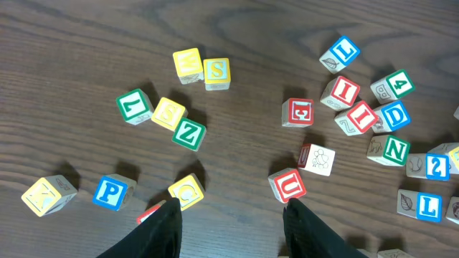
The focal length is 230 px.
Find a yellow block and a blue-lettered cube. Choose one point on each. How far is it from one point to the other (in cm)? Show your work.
Yellow block: at (187, 190), depth ~ 25.4 cm
Blue-lettered cube: at (394, 118), depth ~ 27.9 cm
Gap in the image plane ~ 25.7 cm
Depth gap = 27.9 - 25.4 = 2.5 cm
Distance = sqrt(gap in the image plane**2 + depth gap**2) = sqrt(25.7**2 + 2.5**2) = 25.8 cm
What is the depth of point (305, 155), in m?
0.275
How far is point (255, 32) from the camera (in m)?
0.313
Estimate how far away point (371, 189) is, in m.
0.298
